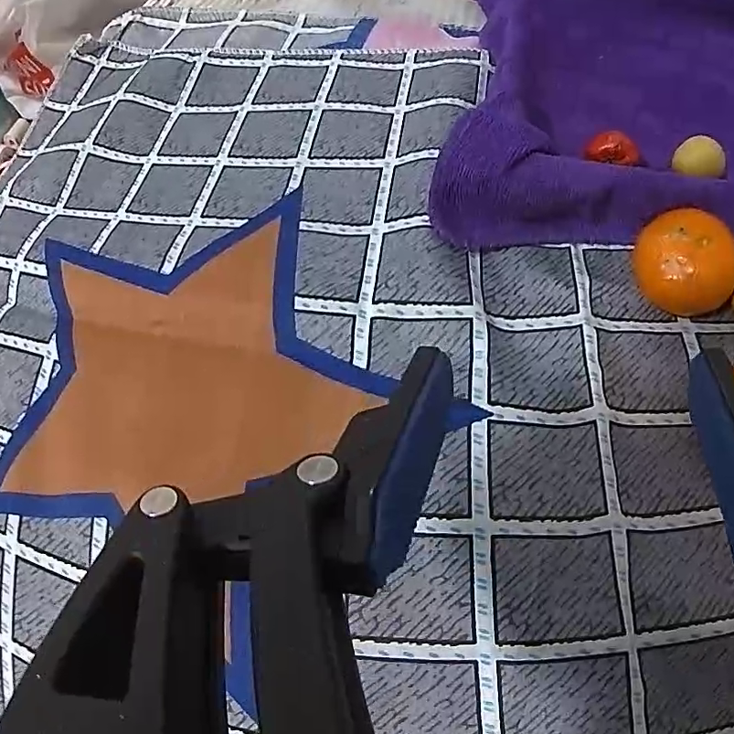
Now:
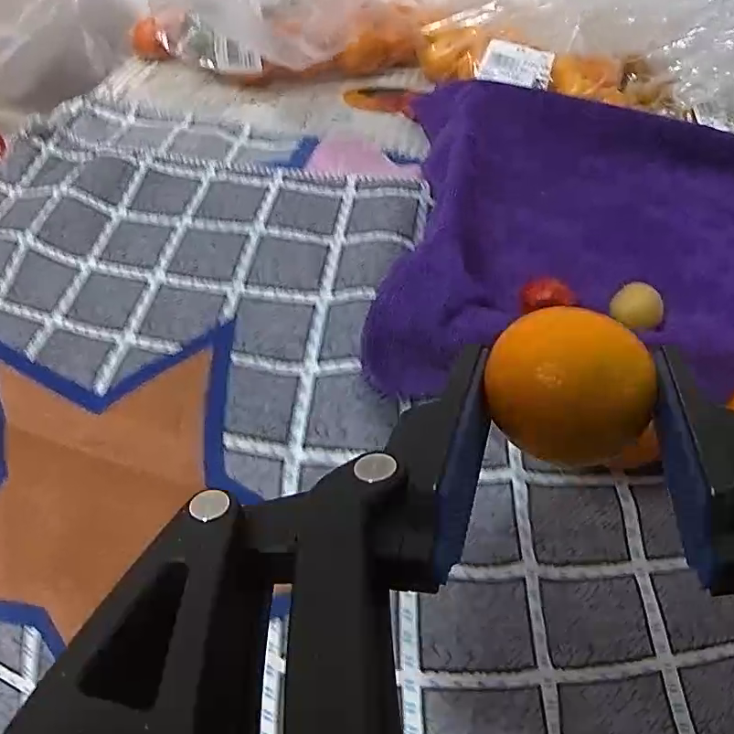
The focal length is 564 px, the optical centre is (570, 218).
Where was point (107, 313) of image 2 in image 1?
[172, 200]
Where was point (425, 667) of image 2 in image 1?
[495, 515]
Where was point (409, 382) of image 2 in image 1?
[478, 231]
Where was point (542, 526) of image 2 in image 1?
[612, 372]
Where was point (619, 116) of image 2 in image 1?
out of view
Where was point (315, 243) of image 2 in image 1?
[378, 113]
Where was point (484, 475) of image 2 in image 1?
[554, 322]
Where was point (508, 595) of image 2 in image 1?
[580, 439]
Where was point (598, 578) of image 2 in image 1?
[666, 425]
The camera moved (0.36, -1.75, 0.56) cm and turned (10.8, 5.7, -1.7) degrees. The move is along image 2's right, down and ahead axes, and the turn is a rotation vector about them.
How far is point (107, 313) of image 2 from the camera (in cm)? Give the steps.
In image 1: (172, 200)
Lens distortion: too large to triangulate
Depth by eye ≈ 17.7 cm
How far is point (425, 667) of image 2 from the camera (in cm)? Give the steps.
In image 1: (495, 515)
Lens distortion: too large to triangulate
Depth by eye ≈ 12.0 cm
